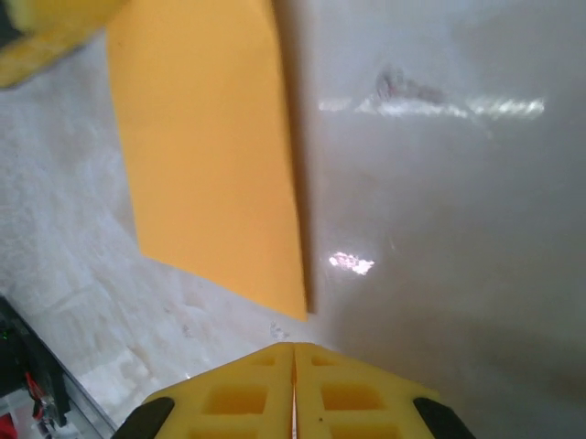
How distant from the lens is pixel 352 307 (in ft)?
0.285

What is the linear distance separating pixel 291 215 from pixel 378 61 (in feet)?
0.134

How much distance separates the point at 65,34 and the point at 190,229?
67 millimetres

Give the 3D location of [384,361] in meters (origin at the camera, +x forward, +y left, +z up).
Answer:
(0.084, -0.021, -0.033)

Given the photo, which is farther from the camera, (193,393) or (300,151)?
(300,151)

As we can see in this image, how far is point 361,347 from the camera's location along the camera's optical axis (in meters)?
0.088

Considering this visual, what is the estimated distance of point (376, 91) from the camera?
7.1 centimetres

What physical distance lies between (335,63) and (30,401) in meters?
0.492

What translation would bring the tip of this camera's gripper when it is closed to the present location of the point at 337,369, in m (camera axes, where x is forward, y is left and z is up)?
(-0.020, -0.008, 0.005)

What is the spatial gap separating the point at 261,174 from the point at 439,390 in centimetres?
6.6

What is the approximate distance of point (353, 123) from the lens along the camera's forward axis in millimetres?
76

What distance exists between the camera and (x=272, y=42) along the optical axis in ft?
0.276

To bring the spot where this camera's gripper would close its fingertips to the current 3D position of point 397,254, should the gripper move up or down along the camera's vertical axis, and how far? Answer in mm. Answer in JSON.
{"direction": "up", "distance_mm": 29}

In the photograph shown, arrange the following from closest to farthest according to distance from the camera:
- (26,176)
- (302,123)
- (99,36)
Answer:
(302,123)
(99,36)
(26,176)

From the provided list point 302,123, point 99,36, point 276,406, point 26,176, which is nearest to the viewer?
point 276,406

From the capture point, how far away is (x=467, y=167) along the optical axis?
0.063m

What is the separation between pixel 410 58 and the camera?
0.065 m

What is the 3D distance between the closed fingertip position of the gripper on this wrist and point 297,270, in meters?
0.023

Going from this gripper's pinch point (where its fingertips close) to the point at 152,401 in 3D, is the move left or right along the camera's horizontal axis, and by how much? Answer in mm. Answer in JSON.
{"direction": "left", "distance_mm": 25}

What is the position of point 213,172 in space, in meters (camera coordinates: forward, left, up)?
(0.109, 0.024, 0.015)

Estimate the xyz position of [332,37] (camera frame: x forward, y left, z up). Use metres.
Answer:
(0.074, -0.008, 0.038)

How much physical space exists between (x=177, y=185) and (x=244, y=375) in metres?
0.074

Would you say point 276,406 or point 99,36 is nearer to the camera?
point 276,406

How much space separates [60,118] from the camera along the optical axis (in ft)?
0.590

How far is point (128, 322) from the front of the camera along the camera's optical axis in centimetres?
18.2

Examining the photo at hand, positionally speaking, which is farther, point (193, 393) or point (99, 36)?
point (99, 36)
